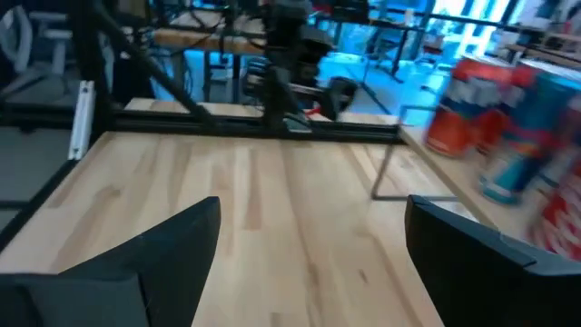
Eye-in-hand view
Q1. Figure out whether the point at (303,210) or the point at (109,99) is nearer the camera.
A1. point at (303,210)

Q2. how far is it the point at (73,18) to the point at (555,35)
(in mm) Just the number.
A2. 4113

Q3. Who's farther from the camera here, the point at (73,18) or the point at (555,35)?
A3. point at (555,35)

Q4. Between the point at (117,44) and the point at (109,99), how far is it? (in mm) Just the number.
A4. 115

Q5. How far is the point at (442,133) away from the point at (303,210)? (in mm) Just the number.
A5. 240

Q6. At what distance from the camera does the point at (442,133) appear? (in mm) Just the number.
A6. 378

